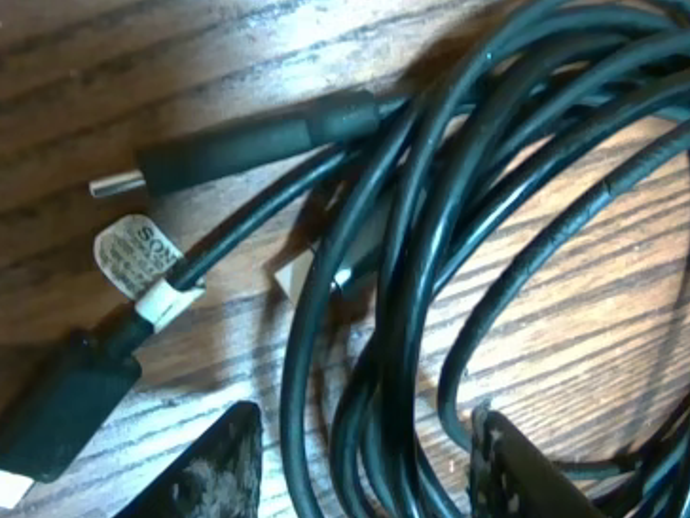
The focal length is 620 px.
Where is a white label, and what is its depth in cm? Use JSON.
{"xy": [135, 249], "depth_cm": 9.1}
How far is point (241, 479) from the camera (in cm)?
8.1
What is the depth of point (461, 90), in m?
0.092
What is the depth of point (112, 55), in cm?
8.3
